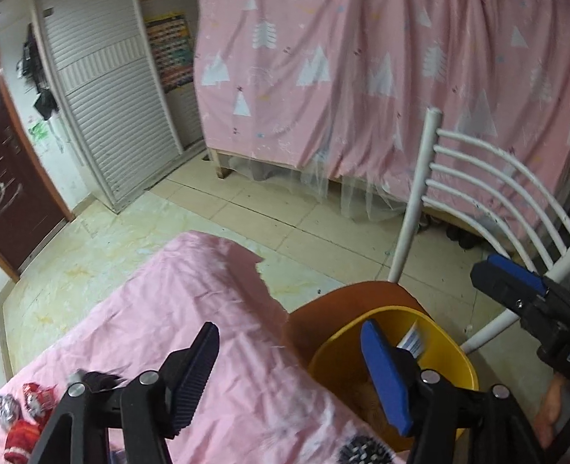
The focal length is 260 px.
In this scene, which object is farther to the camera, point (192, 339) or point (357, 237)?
point (357, 237)

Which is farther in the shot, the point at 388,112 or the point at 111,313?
the point at 388,112

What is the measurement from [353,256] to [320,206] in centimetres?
41.2

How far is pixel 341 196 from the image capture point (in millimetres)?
1412

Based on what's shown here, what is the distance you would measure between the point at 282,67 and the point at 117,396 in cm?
138.9

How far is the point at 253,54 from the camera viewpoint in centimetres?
115.1

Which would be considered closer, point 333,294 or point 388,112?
point 333,294

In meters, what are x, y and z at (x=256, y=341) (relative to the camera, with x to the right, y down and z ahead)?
(-0.026, 0.098, 0.222)

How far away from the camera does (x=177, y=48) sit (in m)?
1.66

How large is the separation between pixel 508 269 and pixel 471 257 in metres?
1.35

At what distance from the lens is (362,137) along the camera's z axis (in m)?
1.15

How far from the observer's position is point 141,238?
1.54 m

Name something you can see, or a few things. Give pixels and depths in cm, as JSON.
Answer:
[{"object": "pink curtain", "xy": [372, 76], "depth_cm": 99.8}, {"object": "yellow bin", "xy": [332, 356], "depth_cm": 35.4}, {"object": "pink-clothed table", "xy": [201, 294], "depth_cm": 25.9}, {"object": "slatted wardrobe", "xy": [107, 97], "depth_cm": 135.8}, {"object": "black spiky ball", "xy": [366, 461], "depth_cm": 13.8}]

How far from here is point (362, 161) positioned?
3.836 ft

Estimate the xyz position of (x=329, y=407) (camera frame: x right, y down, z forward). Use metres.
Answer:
(0.037, 0.145, 0.181)

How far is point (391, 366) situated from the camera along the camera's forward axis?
78mm

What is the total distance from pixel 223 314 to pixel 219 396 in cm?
8.1

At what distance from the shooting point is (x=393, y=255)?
122.9 cm
